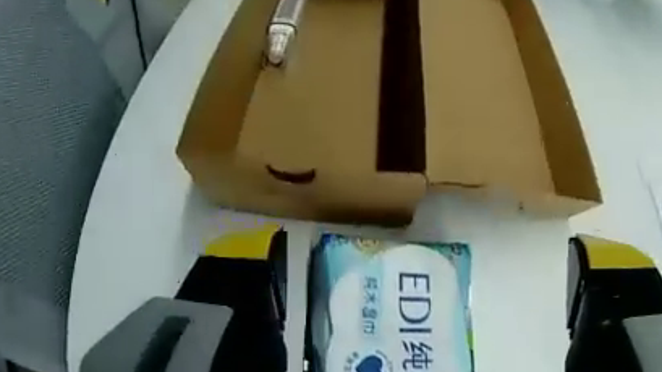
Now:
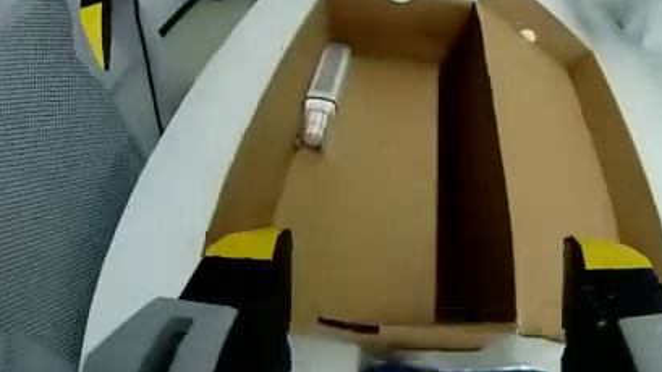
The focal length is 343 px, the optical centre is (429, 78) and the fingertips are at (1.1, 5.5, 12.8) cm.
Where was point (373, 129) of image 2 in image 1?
[327, 49]
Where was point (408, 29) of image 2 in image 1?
out of view
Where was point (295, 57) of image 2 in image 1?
out of view
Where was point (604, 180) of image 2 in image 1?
[530, 92]
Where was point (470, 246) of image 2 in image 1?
[401, 132]
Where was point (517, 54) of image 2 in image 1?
out of view
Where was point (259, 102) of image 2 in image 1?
[229, 24]
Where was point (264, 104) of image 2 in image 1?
[234, 26]
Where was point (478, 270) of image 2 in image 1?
[405, 147]
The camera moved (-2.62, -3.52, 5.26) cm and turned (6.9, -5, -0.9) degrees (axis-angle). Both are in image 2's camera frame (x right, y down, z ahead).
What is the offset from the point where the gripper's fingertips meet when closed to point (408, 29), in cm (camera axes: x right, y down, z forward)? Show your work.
Same point in image 1: out of view, so can't triangulate
Estimated depth ≈ 35.8 cm
Right of the camera = (x - centre x) · depth / focal length = (408 - 429) · 35.8 / 343 = -2.2 cm
Down from the camera = (y - centre y) · depth / focal length = (29 - 78) · 35.8 / 343 = -5.1 cm
From the fingertips = (right, down, depth) - fingertips = (-2.2, -5.1, 35.8) - (1.1, 5.5, 12.8) = (-3.3, -10.6, 23.0) cm
Would the fingertips close on that exact spot? no
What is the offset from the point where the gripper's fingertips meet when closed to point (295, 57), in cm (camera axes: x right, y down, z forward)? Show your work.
Same point in image 1: out of view, so can't triangulate
Estimated depth ≈ 25.7 cm
Right of the camera ≈ -10.6 cm
Down from the camera ≈ -1.7 cm
From the fingertips = (right, down, depth) - fingertips = (-10.6, -1.7, 25.7) - (1.1, 5.5, 12.8) = (-11.7, -7.2, 12.9) cm
Would the fingertips close on that exact spot? no
